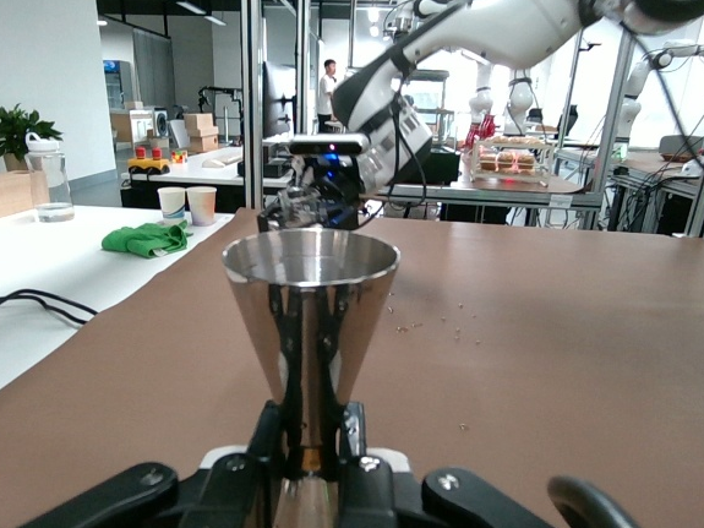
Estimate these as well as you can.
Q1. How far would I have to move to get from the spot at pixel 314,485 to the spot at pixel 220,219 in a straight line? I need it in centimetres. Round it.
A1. 117 cm

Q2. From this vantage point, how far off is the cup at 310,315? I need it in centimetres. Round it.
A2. 11 cm

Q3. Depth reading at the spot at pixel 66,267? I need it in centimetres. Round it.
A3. 85 cm

